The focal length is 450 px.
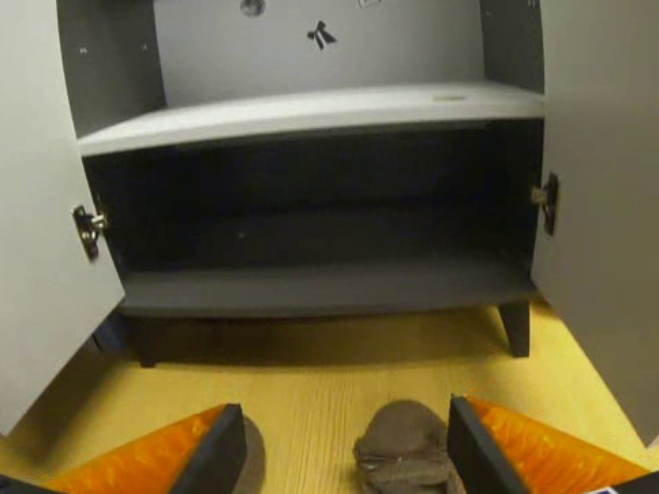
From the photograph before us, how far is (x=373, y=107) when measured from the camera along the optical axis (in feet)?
1.210

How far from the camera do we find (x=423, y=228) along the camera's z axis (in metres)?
0.572

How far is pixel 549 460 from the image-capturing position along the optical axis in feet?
0.316

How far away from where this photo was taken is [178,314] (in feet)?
1.444

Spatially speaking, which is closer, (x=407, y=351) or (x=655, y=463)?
(x=655, y=463)

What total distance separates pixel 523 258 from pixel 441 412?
0.213m

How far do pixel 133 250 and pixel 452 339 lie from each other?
1.399ft

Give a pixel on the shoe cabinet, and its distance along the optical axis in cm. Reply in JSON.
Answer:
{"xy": [304, 112], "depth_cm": 37.3}

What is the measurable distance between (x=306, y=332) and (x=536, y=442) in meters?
0.485

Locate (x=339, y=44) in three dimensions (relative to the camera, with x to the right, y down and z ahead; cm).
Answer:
(1.3, -33.0, 56.2)

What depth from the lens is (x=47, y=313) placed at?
0.332 m

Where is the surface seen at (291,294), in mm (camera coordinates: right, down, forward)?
(-40, 57, 453)

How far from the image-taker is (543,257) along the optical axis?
1.273 ft

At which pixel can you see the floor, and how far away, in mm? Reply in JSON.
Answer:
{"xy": [304, 370], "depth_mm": 507}

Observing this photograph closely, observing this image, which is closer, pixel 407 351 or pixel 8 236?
pixel 8 236

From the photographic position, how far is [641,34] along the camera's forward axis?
0.590 ft

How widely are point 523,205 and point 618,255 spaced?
0.194m

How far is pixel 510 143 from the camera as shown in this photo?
0.461m

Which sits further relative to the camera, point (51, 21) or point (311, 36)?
point (311, 36)
